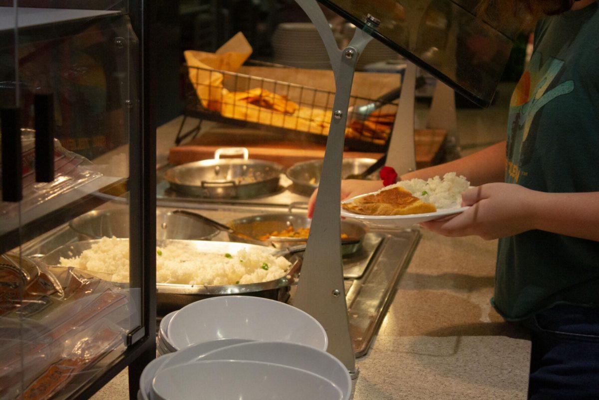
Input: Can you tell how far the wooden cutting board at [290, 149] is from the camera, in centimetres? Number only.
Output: 228.0
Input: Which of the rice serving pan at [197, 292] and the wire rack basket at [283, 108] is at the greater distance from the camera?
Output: wire rack basket
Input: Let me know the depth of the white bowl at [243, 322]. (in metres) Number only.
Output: 1.200
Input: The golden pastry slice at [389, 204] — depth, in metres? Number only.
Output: 1.411
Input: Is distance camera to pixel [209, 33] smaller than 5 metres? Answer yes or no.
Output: Yes
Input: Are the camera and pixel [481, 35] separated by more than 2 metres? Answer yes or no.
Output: No
